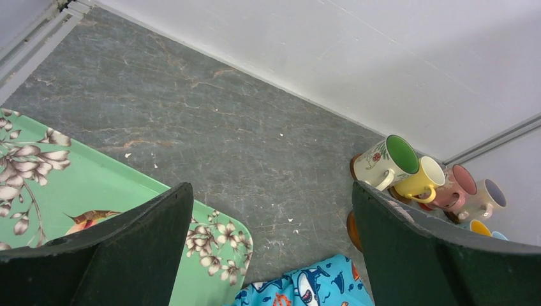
Could you work out how far sideways the hand has to go to line up with the green floral tray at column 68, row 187?
Answer: 291 millimetres left to line up with the green floral tray.
Measured only along the gripper's pointing direction, how far away from the fingertips is the green floral tray?
Answer: The green floral tray is 131 millimetres ahead.
